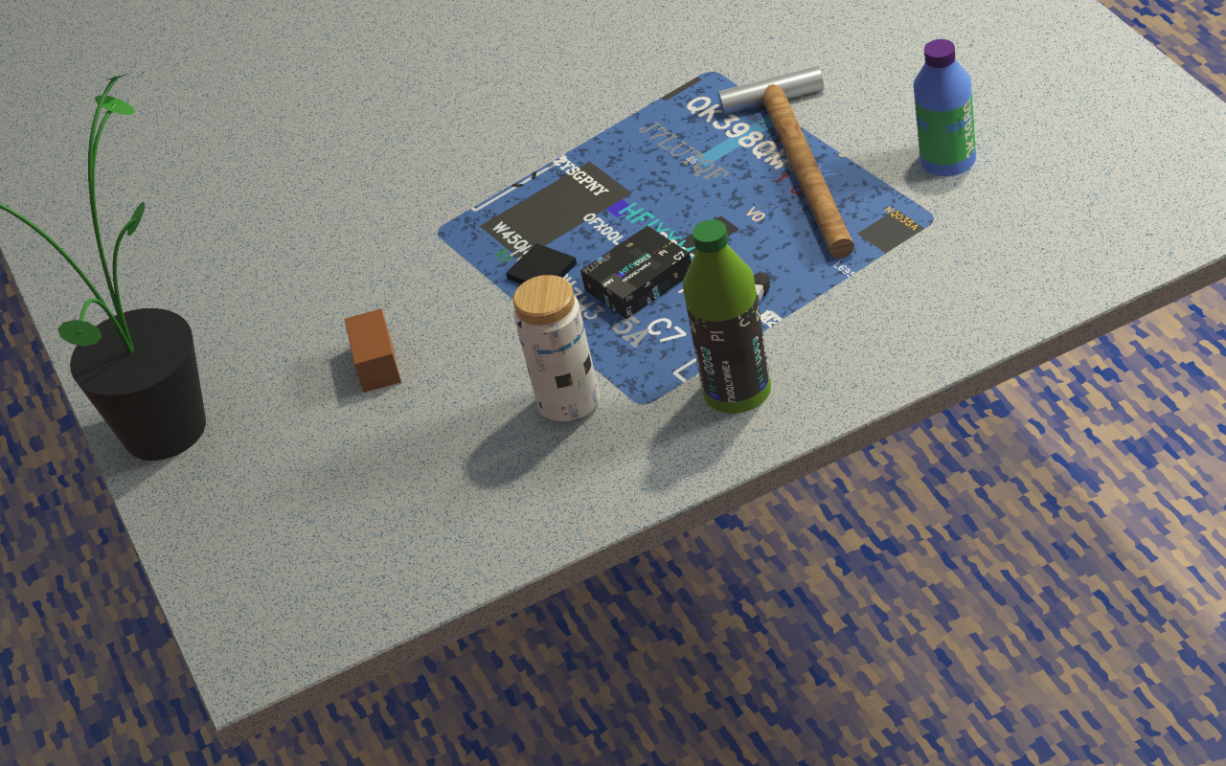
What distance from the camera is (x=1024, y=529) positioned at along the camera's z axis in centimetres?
299.4

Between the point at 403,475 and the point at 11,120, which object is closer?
the point at 403,475

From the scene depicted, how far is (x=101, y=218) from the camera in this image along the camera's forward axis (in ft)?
8.223

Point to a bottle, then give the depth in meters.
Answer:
[944,112], 2.271 meters

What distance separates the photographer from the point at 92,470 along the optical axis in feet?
11.041

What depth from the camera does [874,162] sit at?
7.747ft

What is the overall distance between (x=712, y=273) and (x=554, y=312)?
148mm

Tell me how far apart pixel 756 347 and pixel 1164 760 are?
3.065 ft

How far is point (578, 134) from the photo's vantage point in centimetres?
247.6

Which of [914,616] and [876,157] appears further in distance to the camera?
[914,616]

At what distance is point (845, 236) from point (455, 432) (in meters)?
0.428

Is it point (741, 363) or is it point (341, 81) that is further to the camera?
point (341, 81)

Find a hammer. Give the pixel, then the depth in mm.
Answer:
[795, 144], 2362 mm

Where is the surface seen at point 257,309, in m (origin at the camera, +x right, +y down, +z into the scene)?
(-0.364, -0.075, 2.353)

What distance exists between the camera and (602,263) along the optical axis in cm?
227.2

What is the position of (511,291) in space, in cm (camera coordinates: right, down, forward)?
(-10.1, -9.2, 230.8)

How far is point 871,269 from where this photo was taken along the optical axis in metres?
2.245

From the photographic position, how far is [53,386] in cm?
351.6

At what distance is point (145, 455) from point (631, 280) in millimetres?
499
